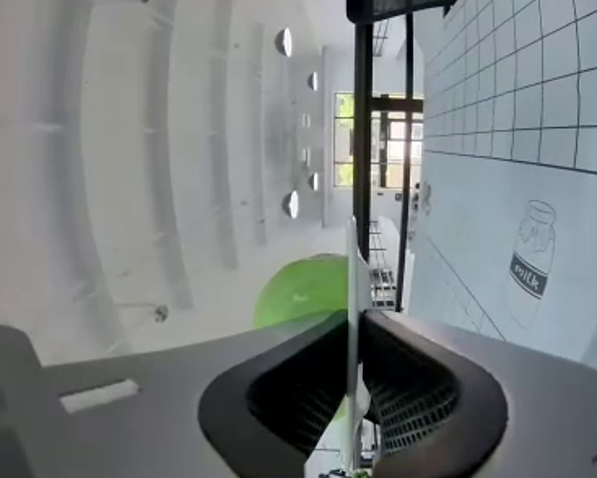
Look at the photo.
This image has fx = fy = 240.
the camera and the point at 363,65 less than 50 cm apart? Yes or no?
No
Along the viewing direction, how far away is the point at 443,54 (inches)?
19.6 in from the camera.
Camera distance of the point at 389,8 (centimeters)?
I'd estimate 57.8 cm.
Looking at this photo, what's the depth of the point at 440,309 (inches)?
The depth is 26.6 in.
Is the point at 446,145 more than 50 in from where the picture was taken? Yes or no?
No
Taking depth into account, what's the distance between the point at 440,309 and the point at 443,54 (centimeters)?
The distance is about 78.5 cm.
